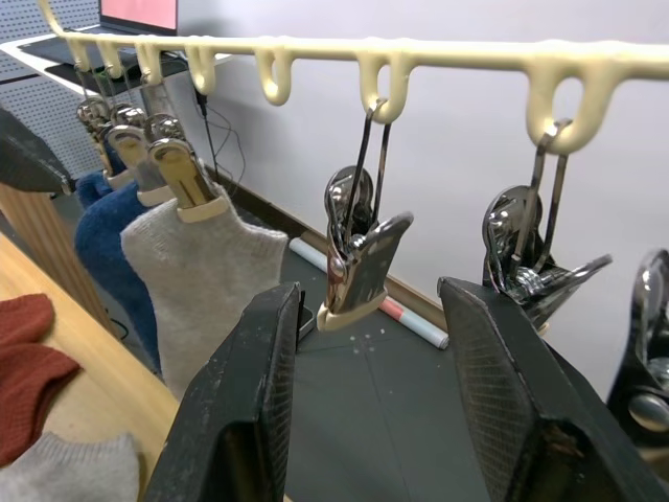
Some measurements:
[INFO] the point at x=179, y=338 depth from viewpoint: 23.3 centimeters
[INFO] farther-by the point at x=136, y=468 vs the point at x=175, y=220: 7.7 centimeters
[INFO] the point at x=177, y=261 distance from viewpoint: 20.6 centimeters
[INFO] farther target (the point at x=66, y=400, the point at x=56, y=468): the point at x=66, y=400
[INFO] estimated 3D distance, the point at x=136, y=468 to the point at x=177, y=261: 16.5 centimeters
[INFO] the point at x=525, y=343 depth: 6.9 centimeters
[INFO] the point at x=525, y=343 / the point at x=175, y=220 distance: 16.9 centimeters
